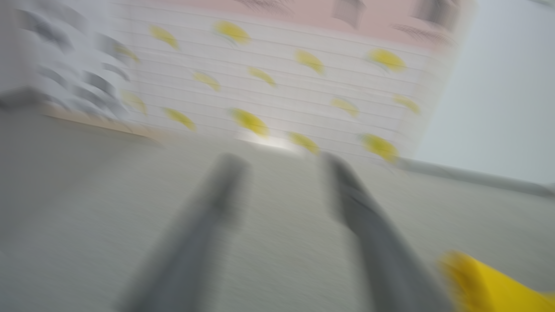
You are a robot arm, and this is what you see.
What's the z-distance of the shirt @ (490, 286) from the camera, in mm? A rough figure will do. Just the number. 190
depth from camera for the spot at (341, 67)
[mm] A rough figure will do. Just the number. 808
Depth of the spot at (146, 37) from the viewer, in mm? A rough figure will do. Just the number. 840
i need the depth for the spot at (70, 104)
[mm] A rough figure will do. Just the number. 1051
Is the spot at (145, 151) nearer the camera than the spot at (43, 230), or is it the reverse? spot at (43, 230)
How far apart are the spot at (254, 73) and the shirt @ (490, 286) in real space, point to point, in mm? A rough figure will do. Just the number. 853
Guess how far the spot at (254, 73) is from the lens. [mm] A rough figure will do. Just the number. 857
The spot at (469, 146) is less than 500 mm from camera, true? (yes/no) No
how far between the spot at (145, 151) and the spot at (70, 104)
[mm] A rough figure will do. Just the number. 1052
